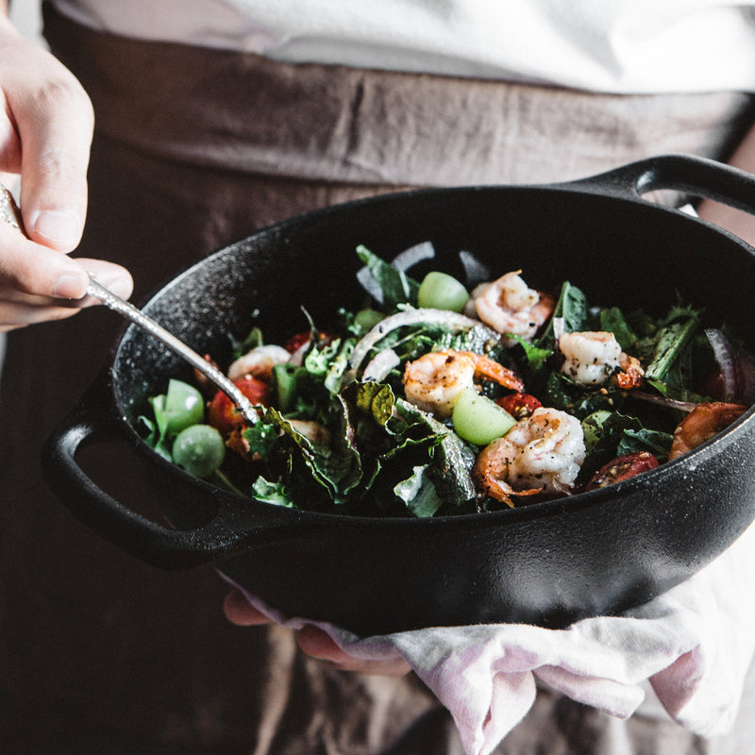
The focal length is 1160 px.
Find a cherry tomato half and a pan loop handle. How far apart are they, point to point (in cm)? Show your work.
Cherry tomato half: at (622, 469), depth ≈ 43.6 cm
Pan loop handle: at (122, 515), depth ≈ 40.6 cm
Gap across the image ≈ 18.2 cm
Depth gap = 43.6 − 40.6 = 3.0 cm
Distance = √(gap across the image² + depth gap²) = √(18.2² + 3.0²) = 18.4 cm
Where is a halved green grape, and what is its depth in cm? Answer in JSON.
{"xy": [479, 418], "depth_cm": 46.9}
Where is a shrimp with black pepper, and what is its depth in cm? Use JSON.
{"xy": [451, 378], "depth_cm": 48.0}
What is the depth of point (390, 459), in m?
0.46
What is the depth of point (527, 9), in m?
0.55
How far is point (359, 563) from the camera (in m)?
0.40
